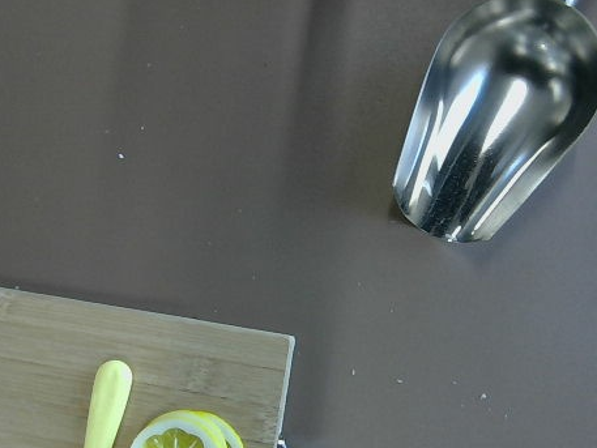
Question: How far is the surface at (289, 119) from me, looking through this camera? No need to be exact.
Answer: 0.40 metres

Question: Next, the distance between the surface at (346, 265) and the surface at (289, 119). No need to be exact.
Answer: 0.10 metres

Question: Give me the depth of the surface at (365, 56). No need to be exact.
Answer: 0.40 metres

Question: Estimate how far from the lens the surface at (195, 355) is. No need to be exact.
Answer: 0.37 metres

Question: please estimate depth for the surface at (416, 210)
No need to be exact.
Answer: 0.37 metres

